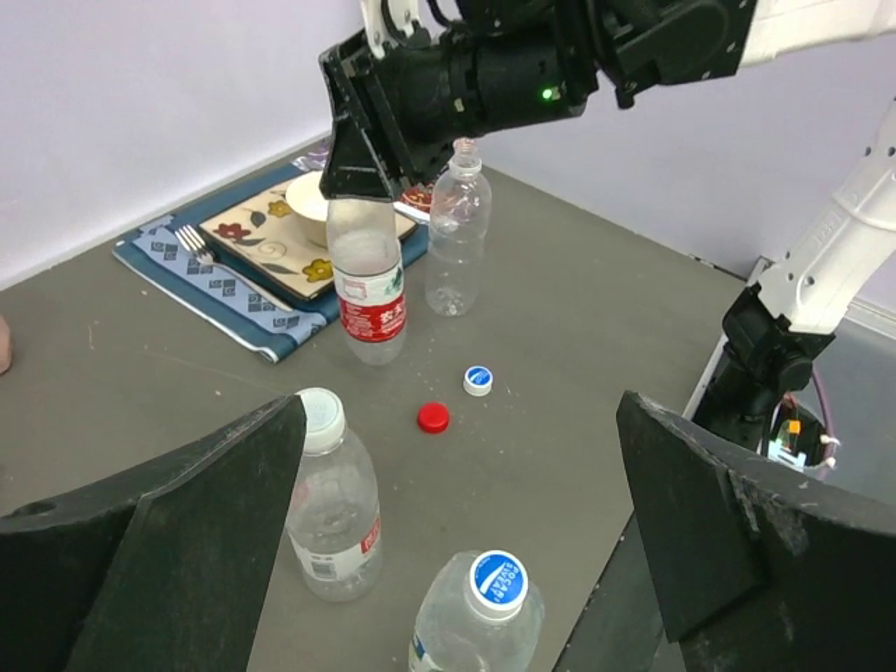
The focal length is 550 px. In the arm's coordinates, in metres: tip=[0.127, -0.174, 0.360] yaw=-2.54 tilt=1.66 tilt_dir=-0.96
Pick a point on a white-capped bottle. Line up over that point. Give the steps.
White-capped bottle: pixel (361, 238)
Spot straight below the gripper: (425, 638)
Offset right in the image ≈ -0.071 m
Offset up in the image ≈ 0.287 m
Image right, in the arm's axes = (cos(yaw), sin(yaw)) = (cos(-2.54), sin(-2.54)) = (-0.824, -0.566)
Image up, in the arm's axes = (-sin(yaw), cos(yaw)) = (0.566, -0.824)
Move = offset right × image right + offset up × image up = -0.071 × (-0.824, -0.566) + 0.287 × (0.566, -0.824) = (0.221, -0.196) m
New position = tip + move = (0.127, -0.174) + (0.221, -0.196) = (0.348, -0.370) m
Distance to move = √(0.221² + (-0.196)²) = 0.295 m
Already lined up (within 0.02 m)? 0.295 ≥ 0.02, so no
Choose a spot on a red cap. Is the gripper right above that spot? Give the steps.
Red cap: pixel (434, 416)
Spot straight below the gripper: (425, 638)
Offset right in the image ≈ 0.002 m
Offset up in the image ≈ 0.244 m
Image right, in the arm's axes = (cos(yaw), sin(yaw)) = (cos(-2.54), sin(-2.54)) = (-0.824, -0.566)
Image up, in the arm's axes = (-sin(yaw), cos(yaw)) = (0.566, -0.824)
Move = offset right × image right + offset up × image up = 0.002 × (-0.824, -0.566) + 0.244 × (0.566, -0.824) = (0.136, -0.202) m
New position = tip + move = (0.127, -0.174) + (0.136, -0.202) = (0.263, -0.376) m
Distance to move = √(0.136² + (-0.202)²) = 0.244 m
Lined up (within 0.02 m)? 0.244 ≥ 0.02, so no
